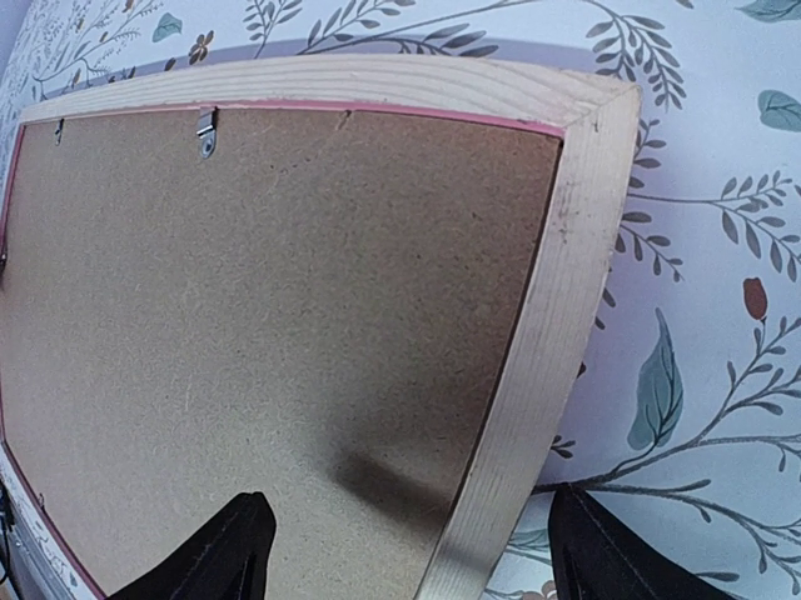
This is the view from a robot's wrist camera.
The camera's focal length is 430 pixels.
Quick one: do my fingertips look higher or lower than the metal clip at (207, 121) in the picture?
Lower
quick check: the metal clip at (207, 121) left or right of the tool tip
Left
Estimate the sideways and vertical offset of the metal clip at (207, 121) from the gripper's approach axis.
Left 6.9 cm, up 8.8 cm
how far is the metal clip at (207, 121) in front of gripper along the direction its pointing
8.1 cm
